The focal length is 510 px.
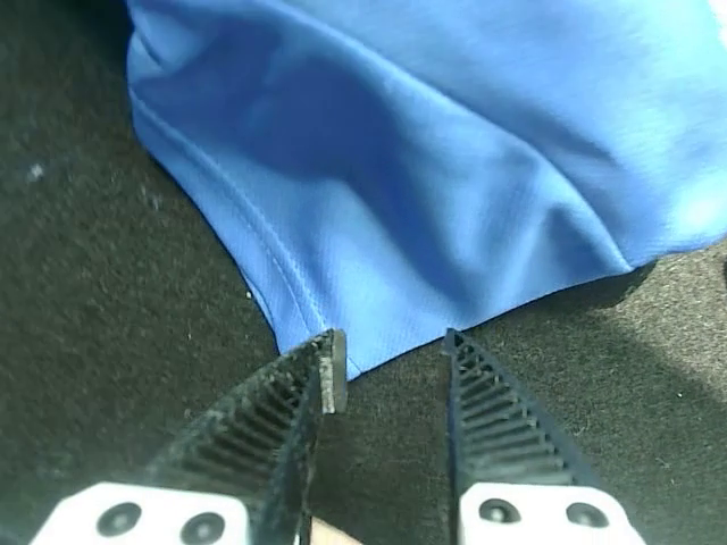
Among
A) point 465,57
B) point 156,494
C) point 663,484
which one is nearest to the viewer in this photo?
point 156,494

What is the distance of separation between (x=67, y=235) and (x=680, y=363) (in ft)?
0.660

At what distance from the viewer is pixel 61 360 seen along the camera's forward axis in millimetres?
170

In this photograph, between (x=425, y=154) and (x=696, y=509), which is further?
(x=696, y=509)

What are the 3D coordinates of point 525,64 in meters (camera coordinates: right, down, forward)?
(0.045, -0.054, 0.140)

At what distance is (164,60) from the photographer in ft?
0.487

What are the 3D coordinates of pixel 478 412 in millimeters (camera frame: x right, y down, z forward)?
(23, 29, 100)

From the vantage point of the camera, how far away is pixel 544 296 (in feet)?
0.547

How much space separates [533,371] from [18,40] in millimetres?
187

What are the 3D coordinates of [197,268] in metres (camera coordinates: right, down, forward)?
(-0.051, 0.001, 0.164)

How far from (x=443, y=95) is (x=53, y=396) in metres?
0.157

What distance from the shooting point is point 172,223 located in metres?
0.161

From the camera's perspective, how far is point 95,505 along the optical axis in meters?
0.074

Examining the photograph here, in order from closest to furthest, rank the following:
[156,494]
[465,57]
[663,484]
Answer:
1. [156,494]
2. [465,57]
3. [663,484]

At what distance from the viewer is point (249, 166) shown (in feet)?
0.516

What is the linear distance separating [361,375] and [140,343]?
0.073 m

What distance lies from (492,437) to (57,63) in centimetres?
15.5

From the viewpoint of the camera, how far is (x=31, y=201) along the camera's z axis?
0.522 ft

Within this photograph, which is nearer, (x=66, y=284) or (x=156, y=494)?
(x=156, y=494)

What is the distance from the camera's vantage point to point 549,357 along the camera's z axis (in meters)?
0.170

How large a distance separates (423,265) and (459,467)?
82mm

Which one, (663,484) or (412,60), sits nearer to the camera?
(412,60)

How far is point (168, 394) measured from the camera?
172mm
